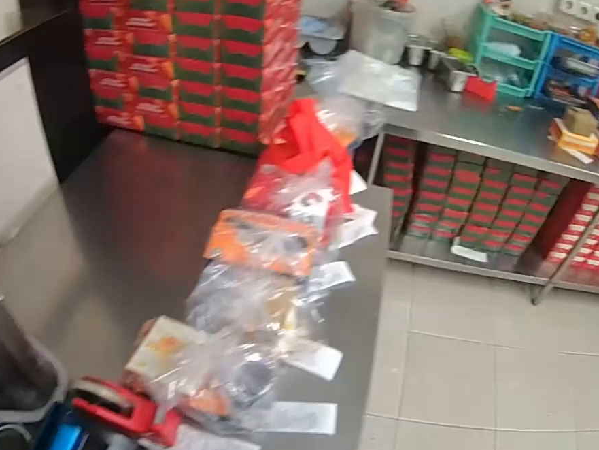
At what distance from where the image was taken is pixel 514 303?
173.9cm

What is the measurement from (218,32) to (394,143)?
0.811 meters

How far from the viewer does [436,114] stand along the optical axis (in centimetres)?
147.3

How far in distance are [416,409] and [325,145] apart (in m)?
1.142

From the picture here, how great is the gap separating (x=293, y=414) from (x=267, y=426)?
45 millimetres

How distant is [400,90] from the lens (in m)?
1.373

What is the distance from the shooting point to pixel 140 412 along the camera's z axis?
53.7cm

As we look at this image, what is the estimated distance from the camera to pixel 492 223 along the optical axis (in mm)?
1658

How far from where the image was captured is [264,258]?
66.4cm

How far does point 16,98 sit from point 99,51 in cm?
32.9

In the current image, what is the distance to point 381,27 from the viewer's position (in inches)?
57.12

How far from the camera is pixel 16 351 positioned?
0.473 meters

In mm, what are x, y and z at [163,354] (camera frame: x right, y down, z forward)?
(-199, 197, 579)

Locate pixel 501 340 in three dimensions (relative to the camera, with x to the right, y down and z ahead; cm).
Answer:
(87.5, 53.0, 163.6)

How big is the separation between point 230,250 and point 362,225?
35.7 cm

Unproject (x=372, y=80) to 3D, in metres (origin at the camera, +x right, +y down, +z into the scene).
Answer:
(0.252, -0.492, 1.362)

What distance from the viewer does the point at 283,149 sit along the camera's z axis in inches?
32.58
